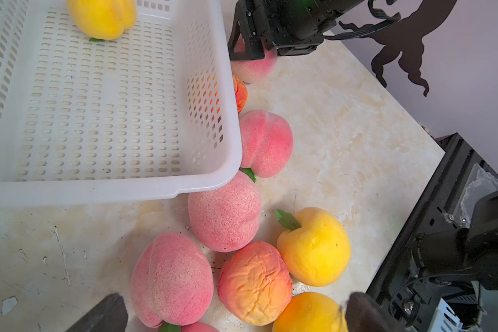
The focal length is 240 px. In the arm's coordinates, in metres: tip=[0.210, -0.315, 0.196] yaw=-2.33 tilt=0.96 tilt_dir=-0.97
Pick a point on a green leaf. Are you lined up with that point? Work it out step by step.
Green leaf: at (170, 331)
Going straight down, the gripper lands at: (193, 303)
Offset right in the image: about -0.015 m
Offset up in the image: about -0.019 m
Image right, in the arm's axes = (cos(yaw), sin(yaw)) = (cos(-2.33), sin(-2.33)) = (-0.688, -0.725)
Image up, in the arm's axes = (-sin(yaw), cos(yaw)) = (0.725, -0.688)
Move = offset right * image right + offset up * image up = -0.015 * (-0.688, -0.725) + (-0.019) * (0.725, -0.688) = (-0.003, 0.024) m
Target = tip + move = (0.210, -0.315) + (-0.003, 0.024) = (0.207, -0.291) m
Length of the move = sqrt((-0.003)^2 + 0.024^2) = 0.024 m
Lined up (within 0.02 m)? 0.024 >= 0.02, so no
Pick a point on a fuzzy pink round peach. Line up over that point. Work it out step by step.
Fuzzy pink round peach: at (172, 282)
Going straight down, the gripper lands at: (193, 303)
Offset right in the image: about -0.018 m
Offset up in the image: about 0.015 m
Image right, in the arm's axes = (cos(yaw), sin(yaw)) = (cos(-2.33), sin(-2.33)) = (-0.688, -0.725)
Image up, in the arm's axes = (-sin(yaw), cos(yaw)) = (0.725, -0.688)
Move = offset right * image right + offset up * image up = -0.018 * (-0.688, -0.725) + 0.015 * (0.725, -0.688) = (0.023, 0.003) m
Target = tip + move = (0.210, -0.315) + (0.023, 0.003) = (0.233, -0.312) m
Length of the move = sqrt(0.023^2 + 0.003^2) = 0.023 m
Already lined up (within 0.02 m)? 0.023 >= 0.02, so no
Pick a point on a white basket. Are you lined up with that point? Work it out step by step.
White basket: at (33, 115)
Going straight down, the gripper lands at: (193, 303)
Offset right in the image: about -0.189 m
Offset up in the image: about 0.180 m
Image right, in the arm's axes = (cos(yaw), sin(yaw)) = (cos(-2.33), sin(-2.33)) = (-0.688, -0.725)
Image up, in the arm's axes = (-sin(yaw), cos(yaw)) = (0.725, -0.688)
Move = offset right * image right + offset up * image up = -0.189 * (-0.688, -0.725) + 0.180 * (0.725, -0.688) = (0.261, 0.013) m
Target = tip + move = (0.210, -0.315) + (0.261, 0.013) = (0.471, -0.302) m
Length of the move = sqrt(0.261^2 + 0.013^2) = 0.261 m
Lined up (within 0.02 m)? 0.261 >= 0.02, so no
